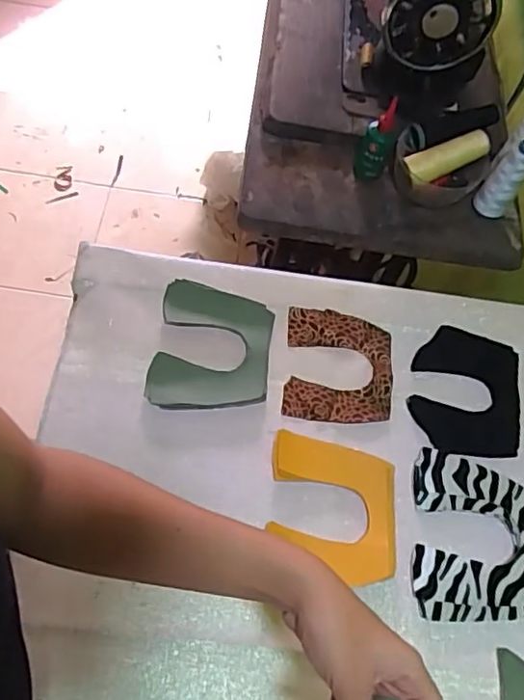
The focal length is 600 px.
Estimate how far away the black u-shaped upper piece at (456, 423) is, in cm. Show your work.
Edges: (462, 330), (462, 455)
True size ≈ 14.3 cm
Size in pixels = 455 - 330 = 125 px
Distance = focal length × true size / size in pixels = 600 × 14.3 / 125 = 68.6 cm
